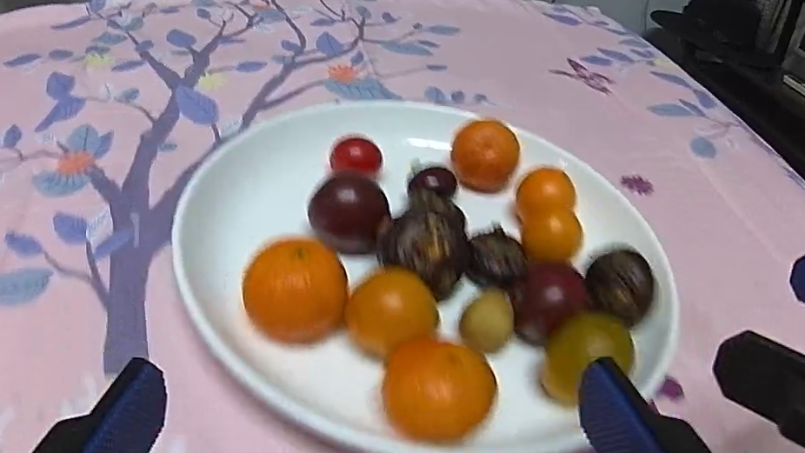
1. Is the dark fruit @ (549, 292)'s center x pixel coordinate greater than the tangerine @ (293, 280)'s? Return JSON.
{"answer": "yes"}
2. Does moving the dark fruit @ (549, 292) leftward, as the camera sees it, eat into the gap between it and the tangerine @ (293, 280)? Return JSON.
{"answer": "yes"}
